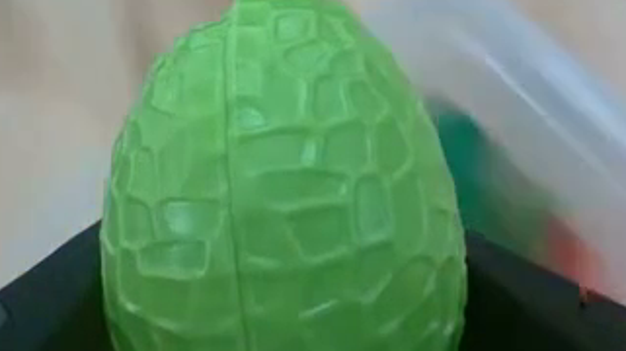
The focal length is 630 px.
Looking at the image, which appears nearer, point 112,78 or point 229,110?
point 229,110

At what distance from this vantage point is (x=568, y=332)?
0.070m

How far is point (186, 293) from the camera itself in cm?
6.8

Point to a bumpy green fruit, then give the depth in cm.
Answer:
(277, 240), 6.8 cm

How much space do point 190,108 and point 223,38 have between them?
1.1 cm

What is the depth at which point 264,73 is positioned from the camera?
0.240ft

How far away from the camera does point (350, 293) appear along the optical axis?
0.070 m

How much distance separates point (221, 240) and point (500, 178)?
185 millimetres

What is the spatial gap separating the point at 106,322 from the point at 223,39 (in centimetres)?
4.0

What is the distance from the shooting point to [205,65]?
0.244ft

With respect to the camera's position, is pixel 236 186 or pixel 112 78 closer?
pixel 236 186

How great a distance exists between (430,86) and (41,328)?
0.220 m

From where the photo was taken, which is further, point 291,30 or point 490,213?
point 490,213

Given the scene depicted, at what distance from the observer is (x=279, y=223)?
0.224 ft

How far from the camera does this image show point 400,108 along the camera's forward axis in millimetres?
80

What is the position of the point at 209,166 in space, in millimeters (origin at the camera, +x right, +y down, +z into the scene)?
(-12, -1, 69)

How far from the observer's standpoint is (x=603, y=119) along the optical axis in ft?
0.775

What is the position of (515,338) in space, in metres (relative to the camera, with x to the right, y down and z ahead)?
(0.022, 0.018, 0.078)
